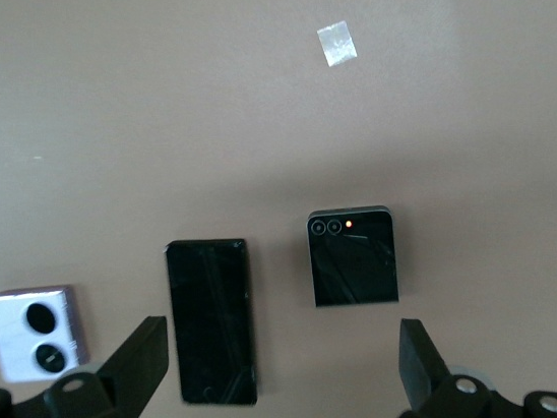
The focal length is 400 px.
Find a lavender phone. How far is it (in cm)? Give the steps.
Position in the image: (35, 334)
Edge pixels: (24, 291), (48, 380)
Size in pixels = √((48 − 24)² + (380 − 291)²) = 92 px
Physical size ≈ 8.9 cm
Distance from the camera = focal length × physical size / size in pixels = 400 × 8.9 / 92 = 38.7 cm
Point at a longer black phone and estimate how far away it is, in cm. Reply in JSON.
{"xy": [212, 321], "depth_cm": 35.0}
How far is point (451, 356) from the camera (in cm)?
35.2
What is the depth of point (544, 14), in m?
0.302
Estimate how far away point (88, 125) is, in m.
0.341
